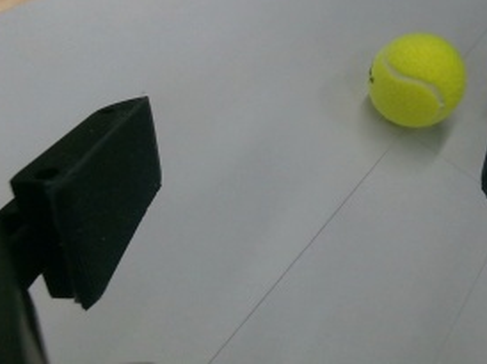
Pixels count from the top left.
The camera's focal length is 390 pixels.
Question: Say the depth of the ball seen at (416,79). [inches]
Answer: Around 9.8 in.

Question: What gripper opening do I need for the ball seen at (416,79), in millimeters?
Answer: Around 63 mm.

